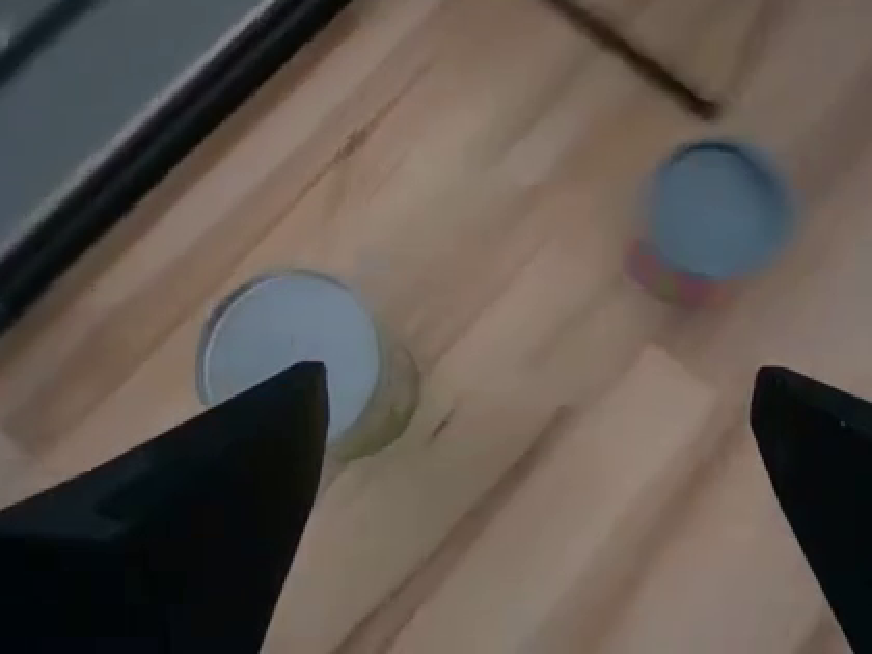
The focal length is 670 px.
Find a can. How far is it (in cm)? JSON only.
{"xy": [719, 219], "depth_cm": 29.4}
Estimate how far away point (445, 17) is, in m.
0.385
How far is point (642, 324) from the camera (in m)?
0.336
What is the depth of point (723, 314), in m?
0.336
